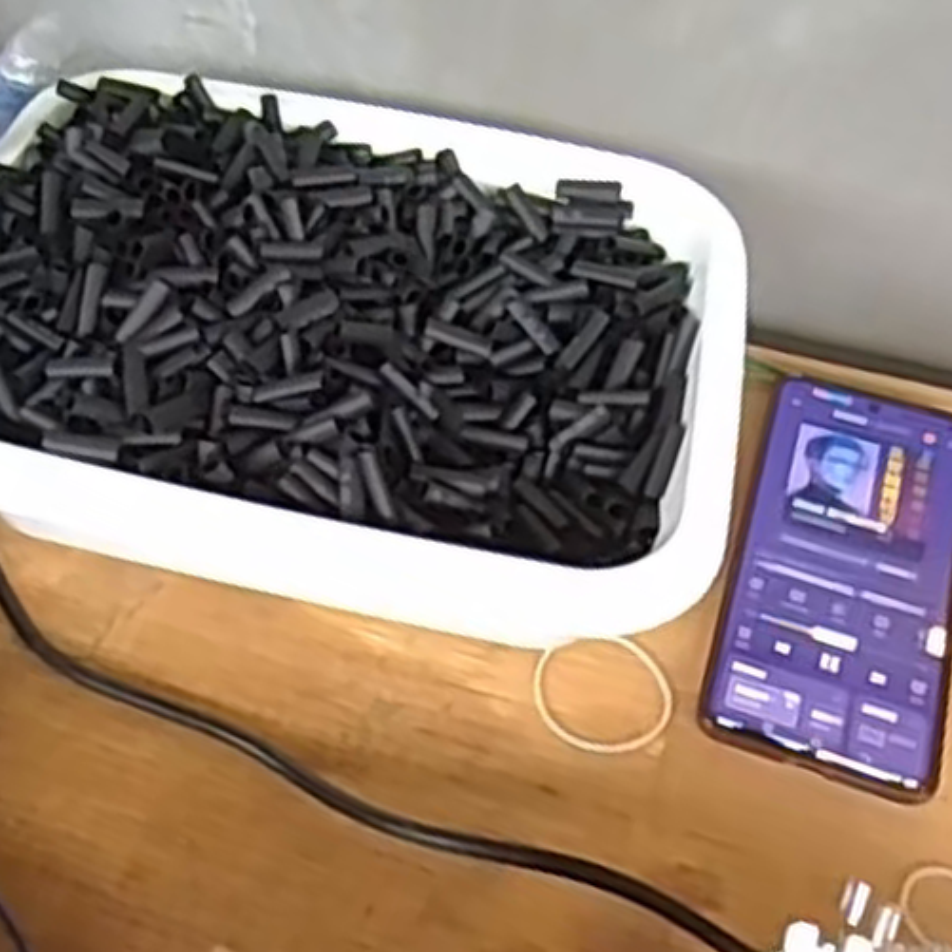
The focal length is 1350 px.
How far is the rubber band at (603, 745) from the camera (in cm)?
46.3
